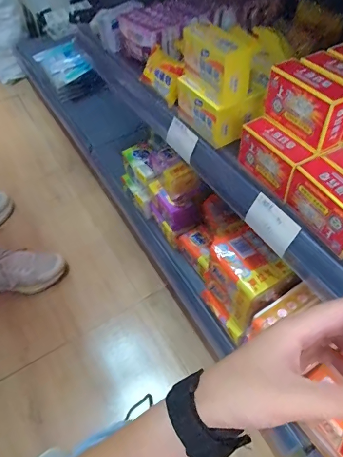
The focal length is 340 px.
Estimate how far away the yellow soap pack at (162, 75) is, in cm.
54.9
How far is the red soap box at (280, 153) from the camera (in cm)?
40.5
